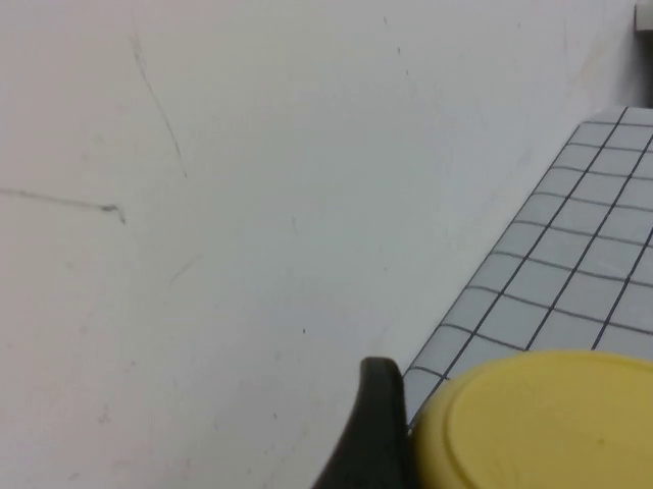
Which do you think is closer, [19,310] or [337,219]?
[19,310]

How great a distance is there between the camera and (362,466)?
0.080 m

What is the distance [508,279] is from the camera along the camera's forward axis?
522mm

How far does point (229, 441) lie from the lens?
1.052 feet

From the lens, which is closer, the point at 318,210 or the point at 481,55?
the point at 318,210

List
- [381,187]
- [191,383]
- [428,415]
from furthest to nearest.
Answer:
1. [381,187]
2. [191,383]
3. [428,415]

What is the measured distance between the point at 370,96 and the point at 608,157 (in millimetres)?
382

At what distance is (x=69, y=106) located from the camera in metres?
0.216

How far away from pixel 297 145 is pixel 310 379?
142mm

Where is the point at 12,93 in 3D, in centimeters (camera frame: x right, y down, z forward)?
(-10.1, -5.1, 20.0)

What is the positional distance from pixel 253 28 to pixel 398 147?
0.478 feet

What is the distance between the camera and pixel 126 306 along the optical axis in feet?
0.825

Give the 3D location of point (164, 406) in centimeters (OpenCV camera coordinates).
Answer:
(-7.4, 7.0, 28.0)

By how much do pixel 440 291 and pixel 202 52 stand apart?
296mm

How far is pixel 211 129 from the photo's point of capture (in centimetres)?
26.8

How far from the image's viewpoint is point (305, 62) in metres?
0.306

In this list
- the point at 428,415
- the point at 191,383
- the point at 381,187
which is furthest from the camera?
the point at 381,187

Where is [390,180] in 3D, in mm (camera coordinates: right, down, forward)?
(39, -45, 395)

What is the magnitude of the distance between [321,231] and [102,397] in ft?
0.484

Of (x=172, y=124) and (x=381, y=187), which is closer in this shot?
(x=172, y=124)

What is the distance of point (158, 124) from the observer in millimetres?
246

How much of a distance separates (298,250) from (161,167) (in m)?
0.103

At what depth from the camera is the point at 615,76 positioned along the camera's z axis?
2.462 ft
